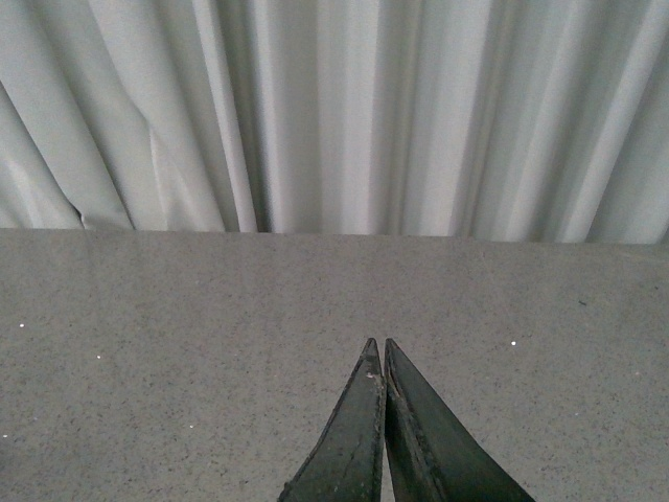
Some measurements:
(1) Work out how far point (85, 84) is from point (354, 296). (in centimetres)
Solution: 48.9 cm
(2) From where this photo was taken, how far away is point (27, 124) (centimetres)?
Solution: 58.7 cm
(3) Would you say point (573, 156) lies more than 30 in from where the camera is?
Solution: No
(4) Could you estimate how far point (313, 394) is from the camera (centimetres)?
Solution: 41.4 cm
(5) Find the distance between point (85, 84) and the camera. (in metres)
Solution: 0.591 m
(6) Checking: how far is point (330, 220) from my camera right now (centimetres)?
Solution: 73.2 cm
